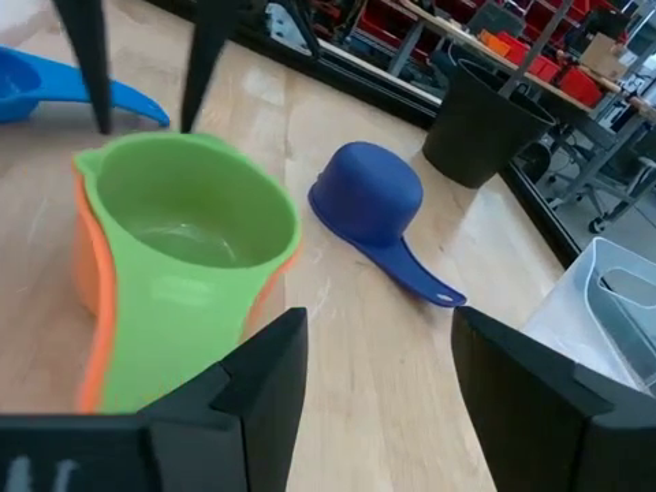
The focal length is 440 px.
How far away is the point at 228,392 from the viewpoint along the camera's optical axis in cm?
6.4

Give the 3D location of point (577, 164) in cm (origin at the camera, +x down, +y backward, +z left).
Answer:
(-63.6, -341.1, -194.7)

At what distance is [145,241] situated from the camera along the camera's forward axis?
0.186 meters

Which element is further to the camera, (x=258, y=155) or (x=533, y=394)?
(x=258, y=155)

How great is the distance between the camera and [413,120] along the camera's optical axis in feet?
1.759

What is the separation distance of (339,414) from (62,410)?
10.3 centimetres

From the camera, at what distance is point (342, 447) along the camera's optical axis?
0.582 ft

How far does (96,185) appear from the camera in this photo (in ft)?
0.470

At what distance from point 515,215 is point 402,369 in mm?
311

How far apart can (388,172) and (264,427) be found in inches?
9.35

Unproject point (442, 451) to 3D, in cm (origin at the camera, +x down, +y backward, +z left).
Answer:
(9.3, -19.8, -5.2)

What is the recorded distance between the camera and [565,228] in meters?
0.459

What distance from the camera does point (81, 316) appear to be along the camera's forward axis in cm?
16.8

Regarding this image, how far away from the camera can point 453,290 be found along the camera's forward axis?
28.2 cm

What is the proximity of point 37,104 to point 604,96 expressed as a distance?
3633 mm

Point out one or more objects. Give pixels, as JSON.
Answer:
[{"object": "orange cup", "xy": [96, 308]}]

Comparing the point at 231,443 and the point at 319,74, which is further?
the point at 319,74

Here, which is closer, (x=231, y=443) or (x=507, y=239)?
(x=231, y=443)
